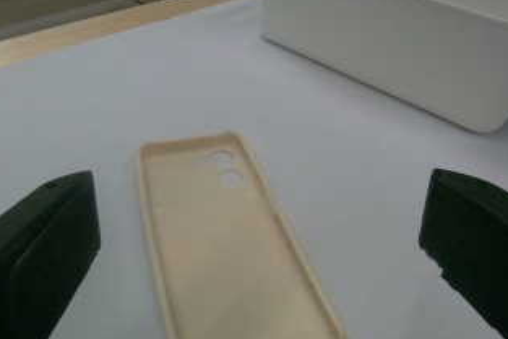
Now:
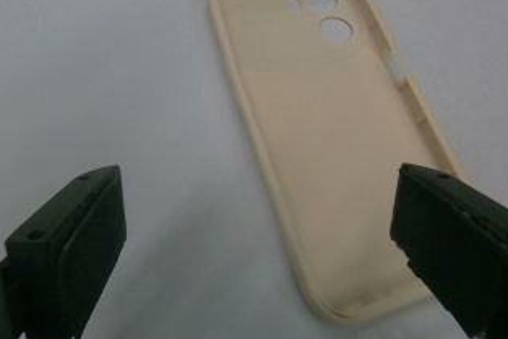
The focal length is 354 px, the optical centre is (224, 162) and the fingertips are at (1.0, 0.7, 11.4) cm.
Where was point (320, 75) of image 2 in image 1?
[215, 210]
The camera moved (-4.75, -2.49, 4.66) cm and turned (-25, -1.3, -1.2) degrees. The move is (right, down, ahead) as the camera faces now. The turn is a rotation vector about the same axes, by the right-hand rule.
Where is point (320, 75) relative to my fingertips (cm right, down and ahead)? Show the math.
In image 1: (215, 210)
Lens distortion: small
With the camera's turn undone = (215, 210) rotated by (25, 1.3, 1.2) degrees = (224, 52)
Shift in x = 224 - 320 = -96 px
Pixels from centre = 224 - 224 = 0 px
Depth = (focal length * move right - pixels from centre * move ahead) / shift = (354 * (-4.75) - 0 * 4.66) / (-96) = (-1681.5 - 0) / (-96) = -1681.5 / (-96) = 17.5 cm
Right of the camera = (x - centre x) * depth / focal length = (320 - 224) * 17.5 / 354 = 4.7 cm
Down from the camera = (y - centre y) * depth / focal length = (75 - 162) * 17.5 / 354 = -4.3 cm
From the fingertips = (right, down, depth) - fingertips = (4.7, -4.3, 17.5) - (1.0, 0.7, 11.4) = (3.7, -5.0, 6.1) cm
Would closing now pinch that exact spot? no
